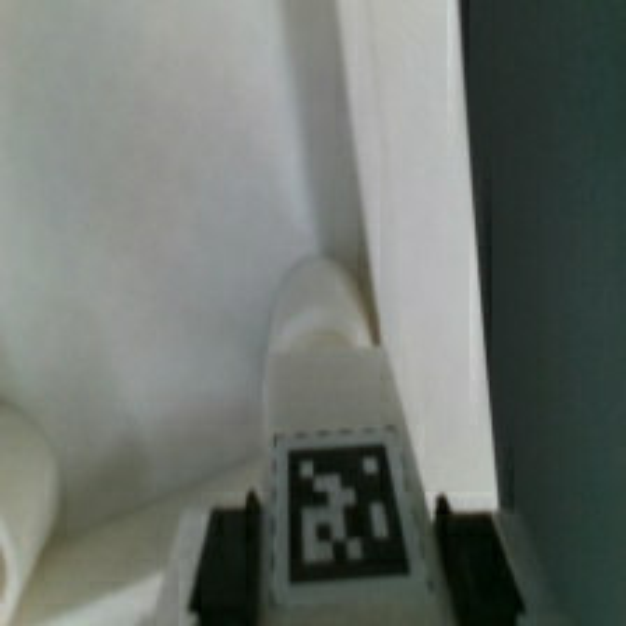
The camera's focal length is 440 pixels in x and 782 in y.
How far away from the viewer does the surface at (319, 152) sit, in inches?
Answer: 5.4 in.
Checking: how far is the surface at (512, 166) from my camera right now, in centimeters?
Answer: 14.2 cm.
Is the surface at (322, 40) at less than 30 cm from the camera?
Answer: Yes.
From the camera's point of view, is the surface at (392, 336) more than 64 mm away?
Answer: Yes.
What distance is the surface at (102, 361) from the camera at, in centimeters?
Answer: 15.2 cm.
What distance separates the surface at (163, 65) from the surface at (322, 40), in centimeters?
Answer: 4.8 cm.
